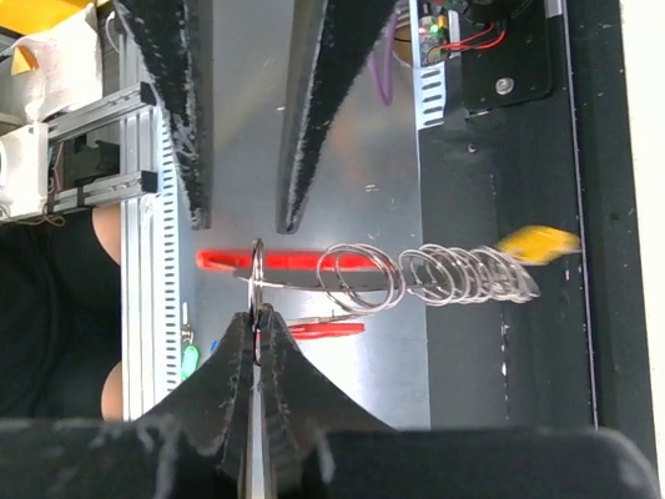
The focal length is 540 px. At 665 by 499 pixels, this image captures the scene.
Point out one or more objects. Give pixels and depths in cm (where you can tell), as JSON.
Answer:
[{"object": "keyring", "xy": [257, 272]}, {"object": "yellow tag", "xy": [538, 245], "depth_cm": 45.3}]

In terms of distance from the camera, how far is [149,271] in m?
0.71

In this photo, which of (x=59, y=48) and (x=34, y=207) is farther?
(x=59, y=48)

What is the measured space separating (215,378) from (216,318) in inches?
22.30

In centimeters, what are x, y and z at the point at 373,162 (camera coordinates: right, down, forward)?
(3.8, -8.5, 53.9)

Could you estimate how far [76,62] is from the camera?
2.08 m

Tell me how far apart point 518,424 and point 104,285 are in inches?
28.54

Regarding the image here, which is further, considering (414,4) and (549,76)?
(414,4)

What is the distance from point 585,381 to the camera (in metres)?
0.44

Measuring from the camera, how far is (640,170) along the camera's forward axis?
1.391 feet

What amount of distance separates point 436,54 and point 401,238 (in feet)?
0.56

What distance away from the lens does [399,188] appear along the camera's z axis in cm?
52.4

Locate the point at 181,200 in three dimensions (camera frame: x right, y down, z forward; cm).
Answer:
(-19.8, -6.4, 68.5)

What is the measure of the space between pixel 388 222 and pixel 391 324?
9.8 cm

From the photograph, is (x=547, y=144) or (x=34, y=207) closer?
(x=547, y=144)

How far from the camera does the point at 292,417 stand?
0.08 m

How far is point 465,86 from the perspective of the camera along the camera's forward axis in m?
0.49

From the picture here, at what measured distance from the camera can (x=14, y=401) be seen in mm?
872
